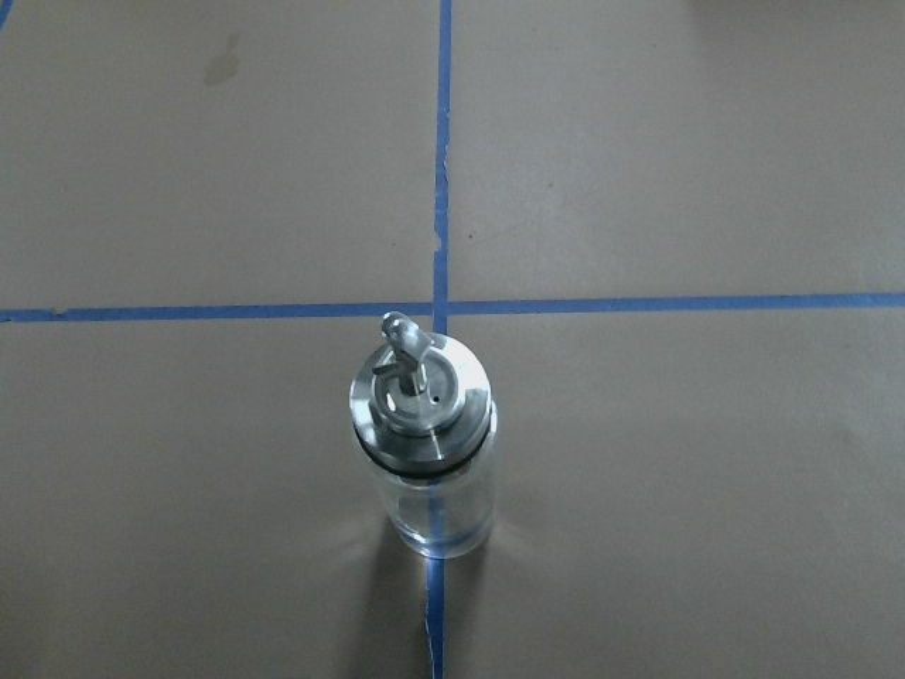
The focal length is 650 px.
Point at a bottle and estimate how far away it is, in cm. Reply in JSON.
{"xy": [422, 406], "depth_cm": 22.6}
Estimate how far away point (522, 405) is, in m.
0.41
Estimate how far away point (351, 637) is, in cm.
35.3
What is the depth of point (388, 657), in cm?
34.8
